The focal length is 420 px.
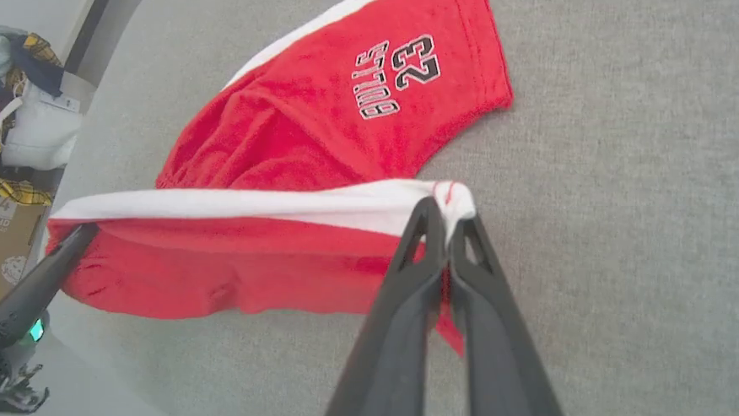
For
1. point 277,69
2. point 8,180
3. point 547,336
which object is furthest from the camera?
point 8,180

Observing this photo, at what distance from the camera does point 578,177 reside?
0.194 m

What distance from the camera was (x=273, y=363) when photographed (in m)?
0.296

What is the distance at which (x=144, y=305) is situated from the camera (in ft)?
0.971

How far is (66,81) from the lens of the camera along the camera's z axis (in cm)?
141.2

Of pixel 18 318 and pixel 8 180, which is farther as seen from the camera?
pixel 8 180

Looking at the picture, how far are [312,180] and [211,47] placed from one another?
24.7cm

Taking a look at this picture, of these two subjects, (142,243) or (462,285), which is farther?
(142,243)

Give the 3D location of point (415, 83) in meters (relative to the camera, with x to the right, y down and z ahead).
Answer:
(0.029, -0.080, 0.261)

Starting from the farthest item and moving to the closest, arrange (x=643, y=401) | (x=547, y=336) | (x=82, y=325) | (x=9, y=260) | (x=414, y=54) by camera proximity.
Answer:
(x=9, y=260), (x=82, y=325), (x=414, y=54), (x=547, y=336), (x=643, y=401)

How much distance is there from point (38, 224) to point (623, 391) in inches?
74.77

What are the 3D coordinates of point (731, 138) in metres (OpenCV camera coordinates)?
(0.157, -0.029, 0.158)

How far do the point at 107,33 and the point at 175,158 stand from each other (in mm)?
1743

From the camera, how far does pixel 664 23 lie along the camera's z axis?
7.21 inches

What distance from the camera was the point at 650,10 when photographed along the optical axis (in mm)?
188

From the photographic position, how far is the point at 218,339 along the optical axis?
33.6 cm

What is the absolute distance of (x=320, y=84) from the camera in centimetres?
30.1

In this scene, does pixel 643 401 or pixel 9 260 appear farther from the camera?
pixel 9 260

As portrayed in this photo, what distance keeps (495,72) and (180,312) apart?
0.807ft

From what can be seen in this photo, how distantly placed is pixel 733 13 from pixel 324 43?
0.834ft

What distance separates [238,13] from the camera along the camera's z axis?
0.429m

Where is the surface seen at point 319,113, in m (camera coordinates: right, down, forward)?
(-0.034, -0.065, 0.291)

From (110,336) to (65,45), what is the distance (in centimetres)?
181.6
